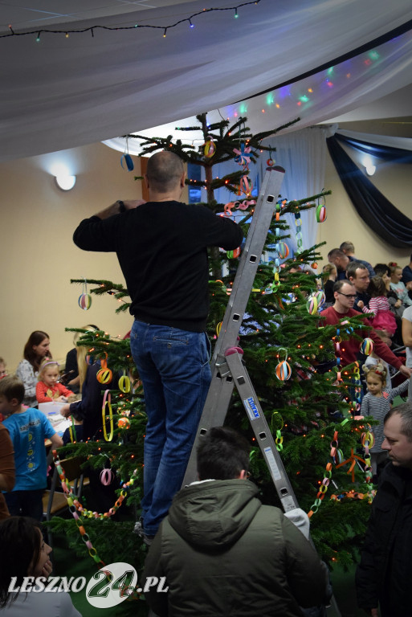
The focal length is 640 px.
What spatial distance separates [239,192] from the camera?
350 centimetres

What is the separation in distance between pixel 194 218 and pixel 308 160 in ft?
25.5

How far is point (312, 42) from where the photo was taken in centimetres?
296

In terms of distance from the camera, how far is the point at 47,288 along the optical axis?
7.46 m

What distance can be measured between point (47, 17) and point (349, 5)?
132 centimetres

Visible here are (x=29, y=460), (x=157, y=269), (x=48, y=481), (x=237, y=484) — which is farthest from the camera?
(x=48, y=481)

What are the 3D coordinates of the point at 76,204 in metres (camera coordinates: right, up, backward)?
(-1.59, 1.28, -7.83)

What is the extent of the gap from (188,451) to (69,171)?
230 inches

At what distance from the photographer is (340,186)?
11164 millimetres

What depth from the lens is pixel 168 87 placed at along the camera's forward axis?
2.92 meters

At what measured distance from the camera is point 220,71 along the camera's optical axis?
9.61 ft

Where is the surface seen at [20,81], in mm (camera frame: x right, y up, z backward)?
(-803, 983, -2752)

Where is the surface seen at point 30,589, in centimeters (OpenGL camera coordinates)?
(-60, -96, -217)

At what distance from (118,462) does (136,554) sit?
0.46m

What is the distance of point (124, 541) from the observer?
320 centimetres

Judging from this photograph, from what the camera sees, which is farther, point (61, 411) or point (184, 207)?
point (61, 411)

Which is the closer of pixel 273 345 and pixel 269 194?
pixel 269 194

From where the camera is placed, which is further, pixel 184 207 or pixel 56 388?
pixel 56 388

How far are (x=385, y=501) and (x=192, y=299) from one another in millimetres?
1165

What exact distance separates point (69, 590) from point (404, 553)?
218 cm

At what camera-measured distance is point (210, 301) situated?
320 centimetres

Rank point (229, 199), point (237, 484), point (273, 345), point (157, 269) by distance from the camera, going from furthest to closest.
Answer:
point (229, 199), point (273, 345), point (157, 269), point (237, 484)

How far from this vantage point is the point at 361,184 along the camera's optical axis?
1117 cm
